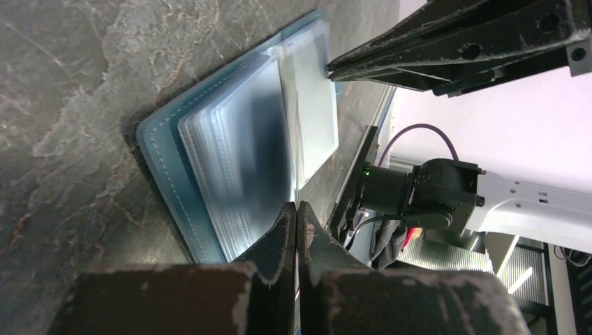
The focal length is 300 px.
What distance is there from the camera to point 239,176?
12.5 centimetres

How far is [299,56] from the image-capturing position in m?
0.169

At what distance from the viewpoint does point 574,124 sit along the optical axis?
1.793 feet

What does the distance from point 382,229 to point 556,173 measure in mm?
383

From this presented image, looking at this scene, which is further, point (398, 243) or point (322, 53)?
point (398, 243)

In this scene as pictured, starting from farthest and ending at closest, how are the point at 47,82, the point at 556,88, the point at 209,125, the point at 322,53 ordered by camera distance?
the point at 556,88, the point at 322,53, the point at 209,125, the point at 47,82

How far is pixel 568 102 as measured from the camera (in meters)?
0.525

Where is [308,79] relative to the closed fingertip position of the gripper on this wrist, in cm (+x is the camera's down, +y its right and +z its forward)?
(-7.3, 0.7, 3.3)

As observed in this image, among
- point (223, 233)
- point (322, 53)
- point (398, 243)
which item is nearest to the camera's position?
point (223, 233)

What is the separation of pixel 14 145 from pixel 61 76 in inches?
0.76

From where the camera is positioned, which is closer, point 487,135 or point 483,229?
point 483,229

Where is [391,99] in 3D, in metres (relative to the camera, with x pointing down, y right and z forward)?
(-0.135, 0.177, 0.591)

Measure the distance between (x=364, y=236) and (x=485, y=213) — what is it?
325mm

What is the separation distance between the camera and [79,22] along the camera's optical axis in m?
0.074

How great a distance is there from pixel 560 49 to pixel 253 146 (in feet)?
0.567

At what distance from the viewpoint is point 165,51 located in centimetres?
9.9

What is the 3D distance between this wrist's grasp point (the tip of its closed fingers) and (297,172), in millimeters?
42

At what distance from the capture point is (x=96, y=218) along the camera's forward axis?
8.9 centimetres

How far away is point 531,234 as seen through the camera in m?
0.341

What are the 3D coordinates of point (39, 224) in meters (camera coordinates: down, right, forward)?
(0.014, -0.066, 0.076)

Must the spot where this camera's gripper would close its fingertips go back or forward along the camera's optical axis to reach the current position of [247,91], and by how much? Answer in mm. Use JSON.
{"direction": "back", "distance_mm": 28}

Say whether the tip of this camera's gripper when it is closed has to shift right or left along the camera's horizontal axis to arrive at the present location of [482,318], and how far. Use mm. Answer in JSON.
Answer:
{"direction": "right", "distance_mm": 20}

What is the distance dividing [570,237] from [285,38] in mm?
370

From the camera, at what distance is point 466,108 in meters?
0.613

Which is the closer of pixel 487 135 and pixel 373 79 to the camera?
pixel 373 79

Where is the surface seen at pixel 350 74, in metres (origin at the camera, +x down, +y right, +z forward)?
(-0.060, 0.032, 0.192)
